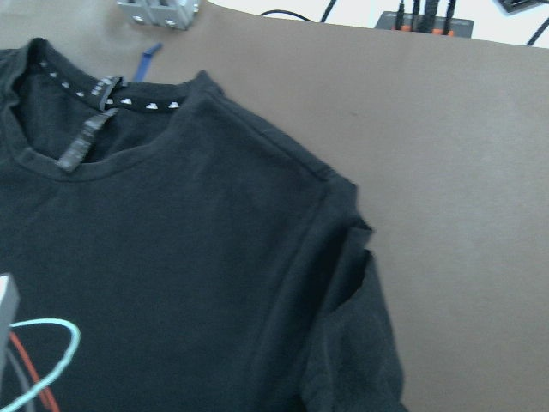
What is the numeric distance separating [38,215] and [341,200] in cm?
22.7

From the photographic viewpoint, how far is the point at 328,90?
0.29 metres

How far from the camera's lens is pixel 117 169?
11.73 inches

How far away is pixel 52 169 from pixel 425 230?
0.28 meters

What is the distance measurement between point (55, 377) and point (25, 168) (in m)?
0.17

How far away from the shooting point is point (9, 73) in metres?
0.36

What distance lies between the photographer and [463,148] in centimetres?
25.8

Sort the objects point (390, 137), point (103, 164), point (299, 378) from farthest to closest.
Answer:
1. point (103, 164)
2. point (390, 137)
3. point (299, 378)

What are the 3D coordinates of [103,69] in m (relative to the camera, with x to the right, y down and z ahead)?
(-0.151, -0.119, 0.348)

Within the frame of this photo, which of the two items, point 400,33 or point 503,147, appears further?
point 400,33

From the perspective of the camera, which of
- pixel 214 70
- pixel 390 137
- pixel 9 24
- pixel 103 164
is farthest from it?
pixel 9 24

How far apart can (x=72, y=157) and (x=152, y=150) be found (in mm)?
63

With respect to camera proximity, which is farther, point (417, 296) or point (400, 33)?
point (400, 33)

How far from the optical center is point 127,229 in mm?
278

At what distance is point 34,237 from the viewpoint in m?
0.29

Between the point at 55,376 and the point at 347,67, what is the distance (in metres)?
0.29

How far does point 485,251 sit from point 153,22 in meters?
0.32

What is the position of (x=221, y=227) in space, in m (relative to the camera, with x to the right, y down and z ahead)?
(-0.036, 0.015, 0.263)

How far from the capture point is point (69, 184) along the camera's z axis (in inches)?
11.90

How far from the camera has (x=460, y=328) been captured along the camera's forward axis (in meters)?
0.22

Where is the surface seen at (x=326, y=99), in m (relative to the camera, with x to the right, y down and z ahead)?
(0.037, -0.077, 0.292)

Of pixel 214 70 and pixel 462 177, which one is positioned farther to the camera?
pixel 214 70

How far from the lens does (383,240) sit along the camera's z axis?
9.66 inches
